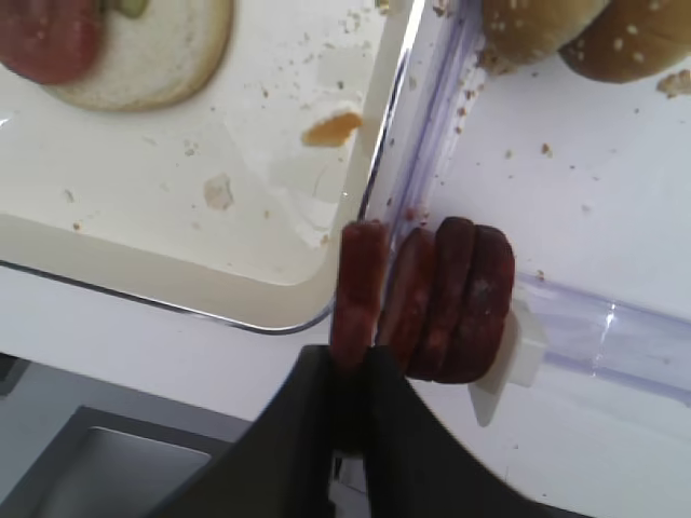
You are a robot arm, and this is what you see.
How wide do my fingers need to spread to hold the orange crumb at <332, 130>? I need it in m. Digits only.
0.012

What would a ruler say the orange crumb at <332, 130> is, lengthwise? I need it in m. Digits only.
0.024

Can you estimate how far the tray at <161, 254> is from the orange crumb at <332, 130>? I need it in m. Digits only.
0.090

